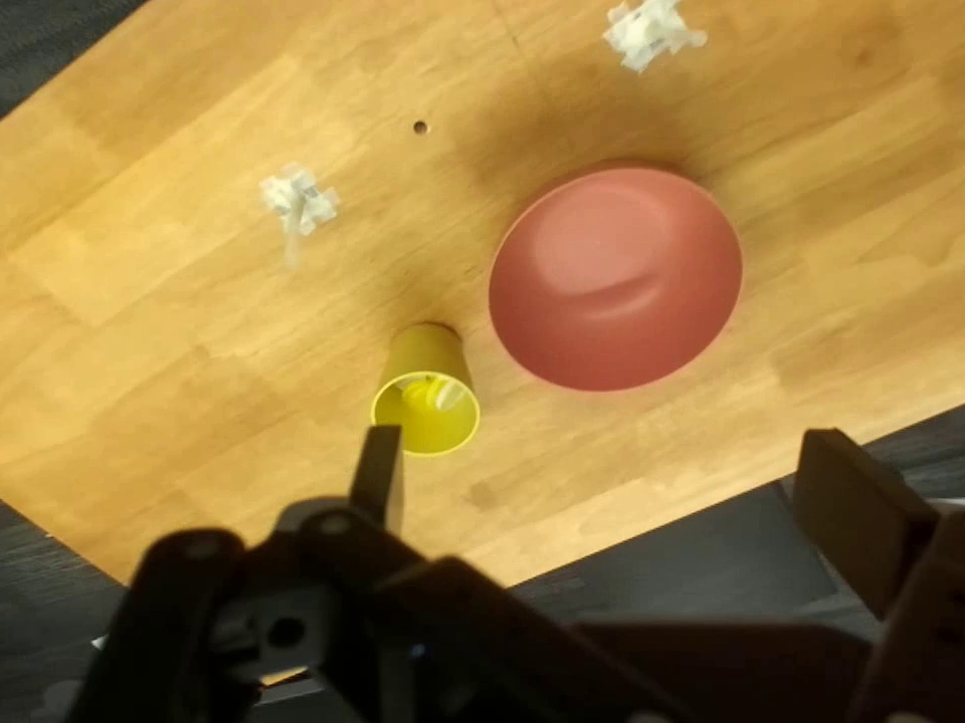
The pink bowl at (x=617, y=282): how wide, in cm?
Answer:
16.8
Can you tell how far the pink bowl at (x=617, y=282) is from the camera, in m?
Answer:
0.548
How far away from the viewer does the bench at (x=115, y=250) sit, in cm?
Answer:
53.9
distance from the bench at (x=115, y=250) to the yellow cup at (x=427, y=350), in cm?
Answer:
24.0
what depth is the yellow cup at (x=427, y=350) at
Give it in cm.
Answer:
53.1
